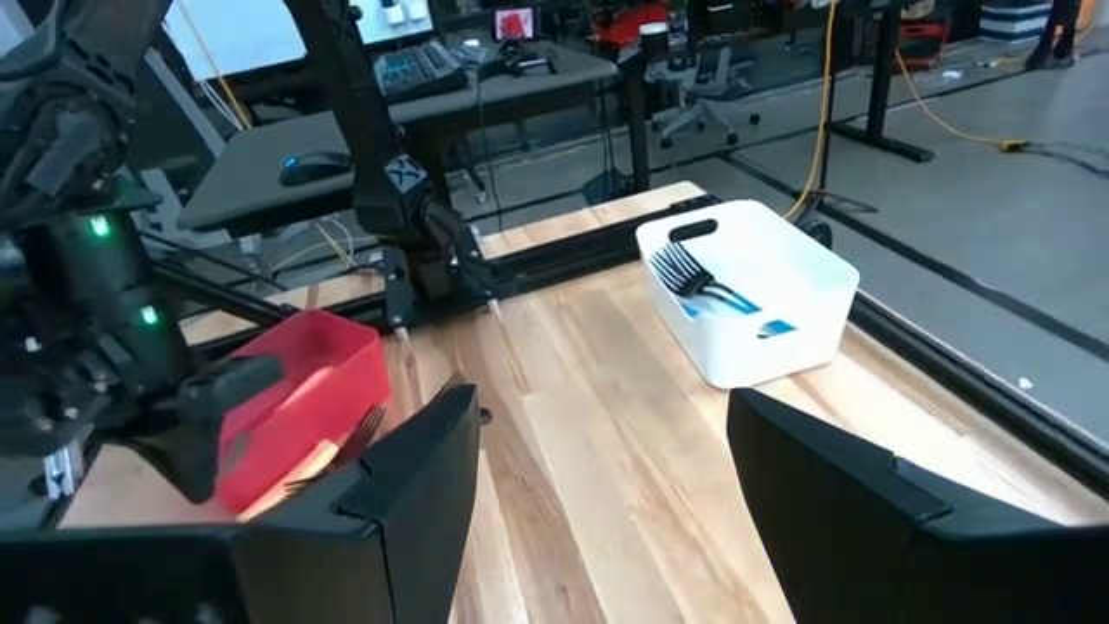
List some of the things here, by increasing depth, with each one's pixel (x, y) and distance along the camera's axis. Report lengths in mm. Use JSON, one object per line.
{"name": "white plastic bin", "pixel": [803, 293], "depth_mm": 516}
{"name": "metal fork", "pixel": [674, 266], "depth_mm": 594}
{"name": "gray desk", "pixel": [241, 193], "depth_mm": 983}
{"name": "office chair", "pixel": [707, 87], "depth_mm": 3494}

